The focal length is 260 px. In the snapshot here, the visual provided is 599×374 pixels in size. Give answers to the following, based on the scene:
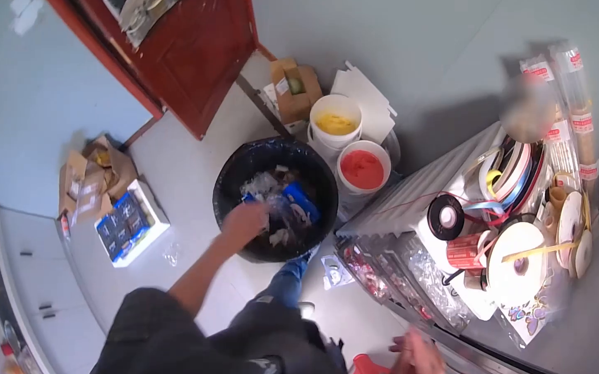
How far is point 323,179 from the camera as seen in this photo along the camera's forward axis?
41.00 inches

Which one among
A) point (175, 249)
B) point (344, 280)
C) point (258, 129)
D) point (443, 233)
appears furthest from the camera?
point (258, 129)

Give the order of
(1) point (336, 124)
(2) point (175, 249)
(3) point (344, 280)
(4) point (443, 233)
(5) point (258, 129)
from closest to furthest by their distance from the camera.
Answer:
(4) point (443, 233) < (3) point (344, 280) < (1) point (336, 124) < (2) point (175, 249) < (5) point (258, 129)

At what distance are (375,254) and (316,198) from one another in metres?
0.522

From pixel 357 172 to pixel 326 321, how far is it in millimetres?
938

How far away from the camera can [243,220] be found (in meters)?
0.512

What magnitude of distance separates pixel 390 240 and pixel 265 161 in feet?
2.274

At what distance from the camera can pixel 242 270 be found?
1489mm

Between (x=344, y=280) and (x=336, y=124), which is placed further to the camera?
(x=336, y=124)

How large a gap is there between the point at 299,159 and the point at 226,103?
0.871m

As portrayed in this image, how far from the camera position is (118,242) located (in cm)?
126.0

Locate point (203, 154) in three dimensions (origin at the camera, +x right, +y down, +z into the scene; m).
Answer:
(-0.627, -0.211, 1.581)

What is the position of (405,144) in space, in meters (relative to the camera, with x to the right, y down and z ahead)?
(0.472, -0.188, 1.059)

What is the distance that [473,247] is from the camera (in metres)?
0.367

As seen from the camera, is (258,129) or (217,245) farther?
(258,129)

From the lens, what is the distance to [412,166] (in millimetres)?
1105

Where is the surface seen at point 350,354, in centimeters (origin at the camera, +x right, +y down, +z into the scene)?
(32.4, 107.8, 135.6)

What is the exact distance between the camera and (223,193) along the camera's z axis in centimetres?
104.5

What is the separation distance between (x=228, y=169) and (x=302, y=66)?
2.546 feet

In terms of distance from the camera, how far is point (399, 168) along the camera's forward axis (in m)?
1.228

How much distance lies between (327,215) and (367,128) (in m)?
0.421

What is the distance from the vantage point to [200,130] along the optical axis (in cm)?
151.9
